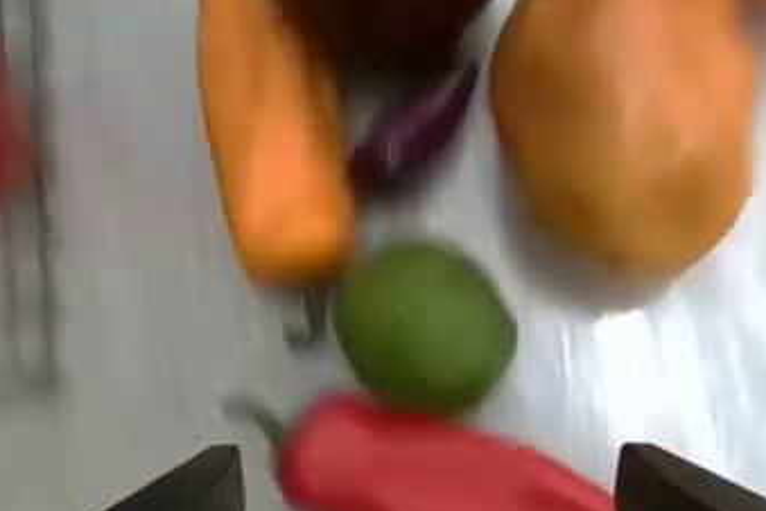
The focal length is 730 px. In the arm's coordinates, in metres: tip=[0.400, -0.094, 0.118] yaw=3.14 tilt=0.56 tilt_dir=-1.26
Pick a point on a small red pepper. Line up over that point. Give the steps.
Small red pepper: pixel (448, 496)
Where the gripper would land: (470, 484)
Gap right in the image ≈ -0.006 m
Gap up in the image ≈ -0.003 m
Image right, in the arm's axes = (cos(yaw), sin(yaw)) = (cos(3.14), sin(3.14)) = (-1.000, 0.002)
Image up, in the arm's axes = (-sin(yaw), cos(yaw)) = (-0.002, -1.000)
Move = gap right × image right + gap up × image up = -0.006 × (-1.000, 0.002) + (-0.003) × (-0.002, -1.000) = (0.006, 0.003) m
Target = tip + move = (0.400, -0.094) + (0.006, 0.003) = (0.406, -0.091) m
Length of the move = √(0.006² + 0.003²) = 0.007 m
Already lined up (within 0.02 m)? 0.007 < 0.02, so yes
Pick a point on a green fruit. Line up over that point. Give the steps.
Green fruit: pixel (423, 315)
Where the gripper would land: (470, 484)
Gap right in the image ≈ -0.012 m
Gap up in the image ≈ 0.046 m
Image right, in the arm's axes = (cos(yaw), sin(yaw)) = (cos(3.14), sin(3.14)) = (-1.000, 0.002)
Image up, in the arm's axes = (-sin(yaw), cos(yaw)) = (-0.002, -1.000)
Move = gap right × image right + gap up × image up = -0.012 × (-1.000, 0.002) + 0.046 × (-0.002, -1.000) = (0.012, -0.046) m
Target = tip + move = (0.400, -0.094) + (0.012, -0.046) = (0.412, -0.140) m
Length of the move = √(0.012² + (-0.046)²) = 0.048 m
Already lined up (within 0.02 m)? 0.048 ≥ 0.02, so no
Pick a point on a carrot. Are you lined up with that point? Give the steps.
Carrot: pixel (267, 82)
Where the gripper would land: (470, 484)
Gap right in the image ≈ -0.059 m
Gap up in the image ≈ 0.121 m
Image right, in the arm's axes = (cos(yaw), sin(yaw)) = (cos(3.14), sin(3.14)) = (-1.000, 0.002)
Image up, in the arm's axes = (-sin(yaw), cos(yaw)) = (-0.002, -1.000)
Move = gap right × image right + gap up × image up = -0.059 × (-1.000, 0.002) + 0.121 × (-0.002, -1.000) = (0.059, -0.121) m
Target = tip + move = (0.400, -0.094) + (0.059, -0.121) = (0.459, -0.215) m
Length of the move = √(0.059² + (-0.121)²) = 0.135 m
Lined up (within 0.02 m)? 0.135 ≥ 0.02, so no
